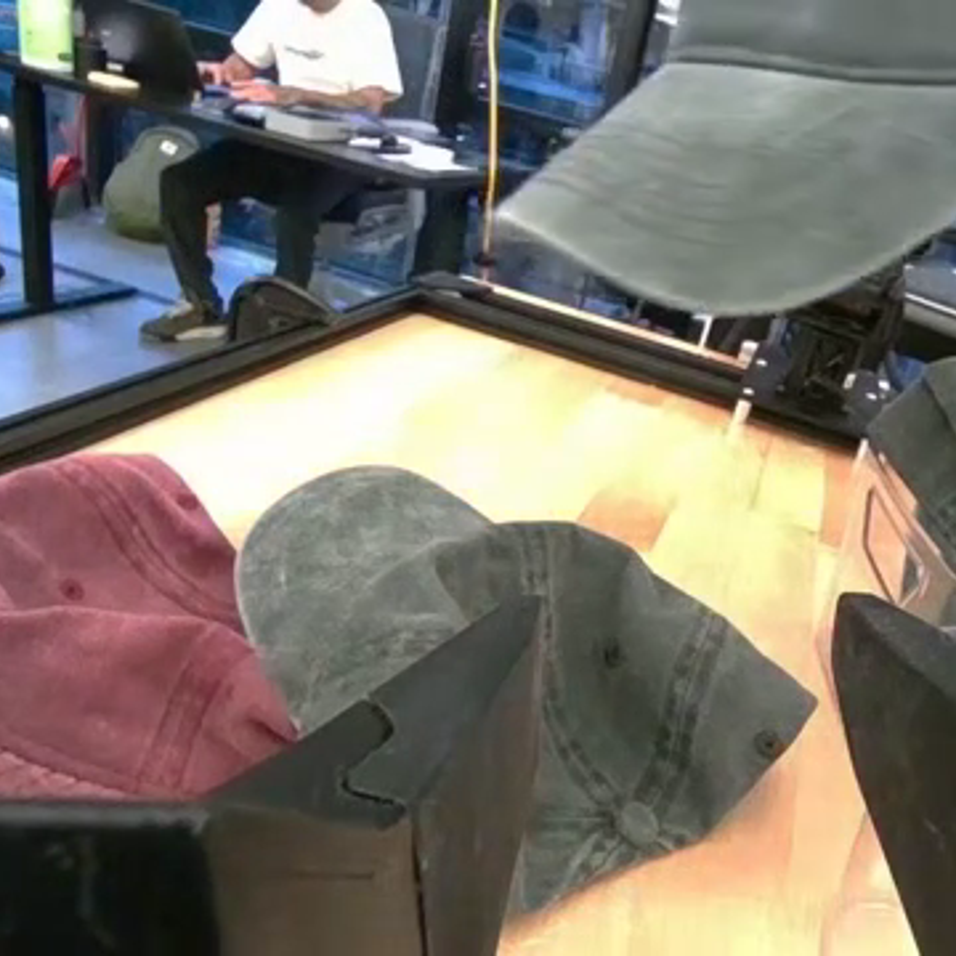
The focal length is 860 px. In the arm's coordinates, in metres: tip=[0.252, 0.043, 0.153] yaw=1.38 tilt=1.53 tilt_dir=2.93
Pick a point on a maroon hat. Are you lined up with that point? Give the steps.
Maroon hat: at (38, 651)
Going straight down, the gripper lands: below the image
Offset right in the image ≈ -0.142 m
Offset up in the image ≈ 0.112 m
Image right, in the arm's axes = (cos(yaw), sin(yaw)) = (cos(1.38), sin(1.38)) = (0.190, 0.982)
Image up, in the arm's axes = (-sin(yaw), cos(yaw)) = (-0.982, 0.190)
Move = offset right × image right + offset up × image up = -0.142 × (0.190, 0.982) + 0.112 × (-0.982, 0.190) = (-0.137, -0.118) m
Target = tip + move = (0.252, 0.043) + (-0.137, -0.118) = (0.115, -0.075) m
Distance to move = √((-0.137)² + (-0.118)²) = 0.181 m
Lined up (within 0.02 m)? 0.181 ≥ 0.02, so no
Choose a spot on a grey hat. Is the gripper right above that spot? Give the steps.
Grey hat: at (710, 720)
Going straight down, the gripper lands: below the image
Offset right in the image ≈ 0.063 m
Offset up in the image ≈ 0.152 m
Image right, in the arm's axes = (cos(yaw), sin(yaw)) = (cos(1.38), sin(1.38)) = (0.190, 0.982)
Image up, in the arm's axes = (-sin(yaw), cos(yaw)) = (-0.982, 0.190)
Move = offset right × image right + offset up × image up = 0.063 × (0.190, 0.982) + 0.152 × (-0.982, 0.190) = (-0.137, 0.091) m
Target = tip + move = (0.252, 0.043) + (-0.137, 0.091) = (0.115, 0.134) m
Distance to move = √((-0.137)² + 0.091²) = 0.164 m
Lined up (within 0.02 m)? 0.164 ≥ 0.02, so no
